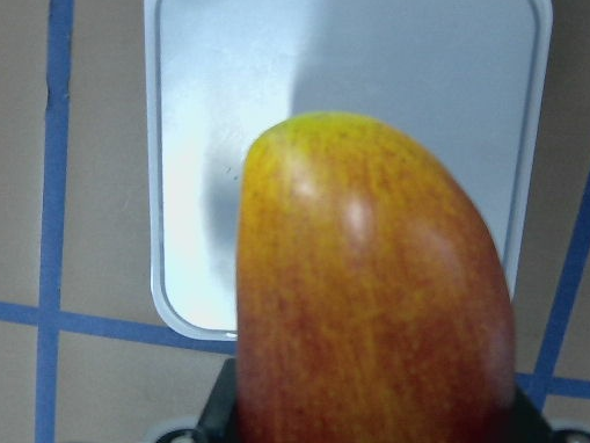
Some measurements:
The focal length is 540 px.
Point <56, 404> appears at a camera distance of 11 inches.
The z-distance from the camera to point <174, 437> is 4 inches.
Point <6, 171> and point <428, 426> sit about 9 inches from each other.
